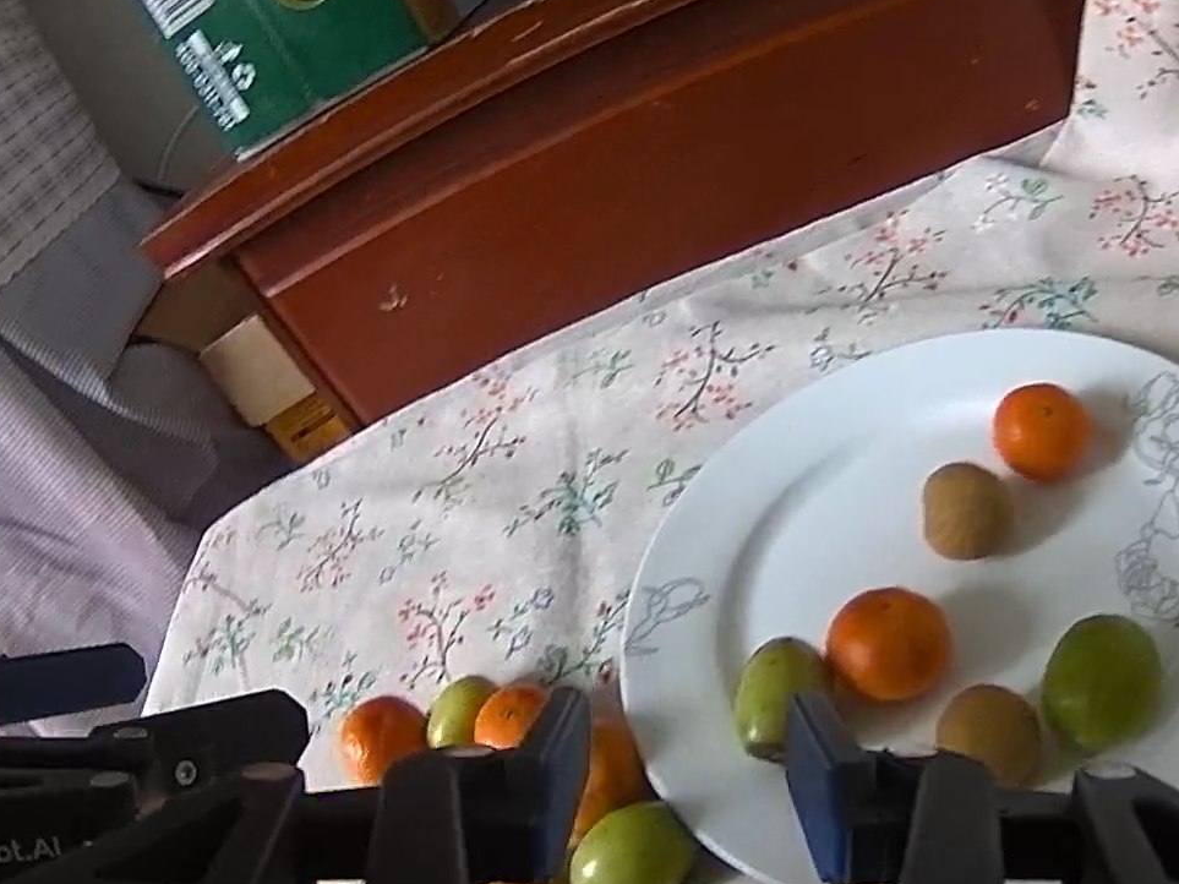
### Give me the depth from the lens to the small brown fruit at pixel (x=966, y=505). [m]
~0.249 m.

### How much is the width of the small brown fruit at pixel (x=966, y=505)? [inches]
~1.0 in.

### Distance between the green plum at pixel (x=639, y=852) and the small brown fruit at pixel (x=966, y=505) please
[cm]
~13.0 cm.

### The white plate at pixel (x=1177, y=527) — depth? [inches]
~9.1 in.

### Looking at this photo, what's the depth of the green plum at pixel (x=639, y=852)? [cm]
~22.2 cm.

